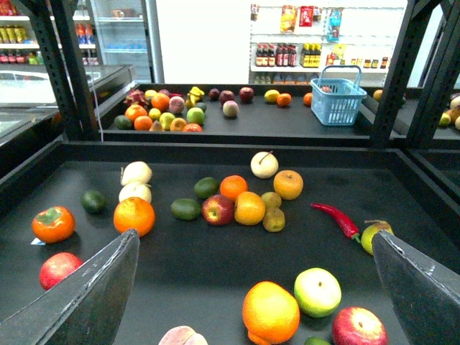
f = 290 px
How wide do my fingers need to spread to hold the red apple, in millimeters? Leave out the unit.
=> 80
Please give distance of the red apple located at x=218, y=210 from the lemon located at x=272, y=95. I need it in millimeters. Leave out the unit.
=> 1056
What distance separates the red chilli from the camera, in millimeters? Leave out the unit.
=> 715
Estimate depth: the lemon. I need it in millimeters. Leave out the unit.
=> 1583
